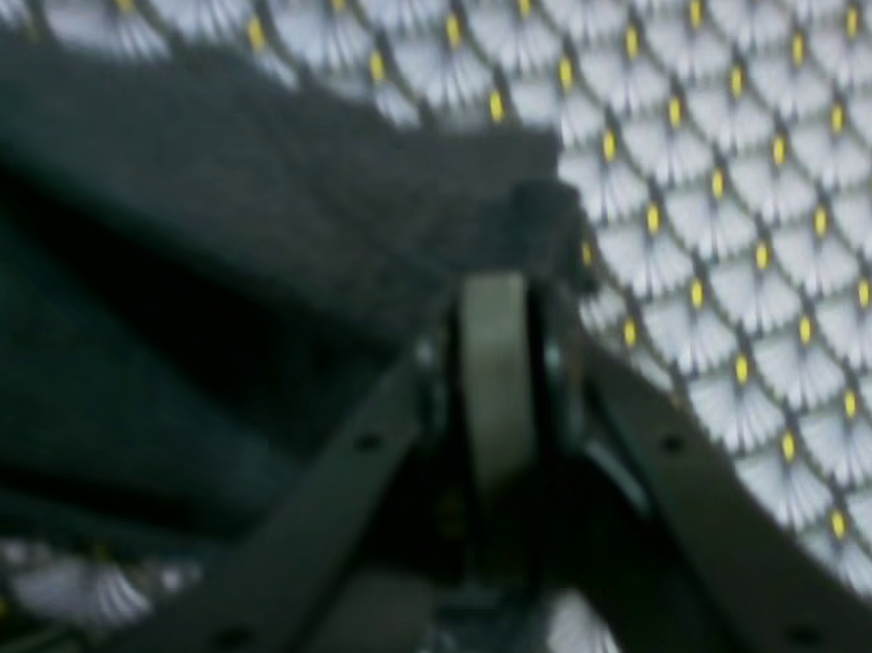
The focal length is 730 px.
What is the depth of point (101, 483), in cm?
18.3
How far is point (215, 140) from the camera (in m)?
0.197
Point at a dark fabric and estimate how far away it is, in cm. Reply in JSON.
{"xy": [60, 271], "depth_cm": 18.2}
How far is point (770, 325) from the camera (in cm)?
23.8
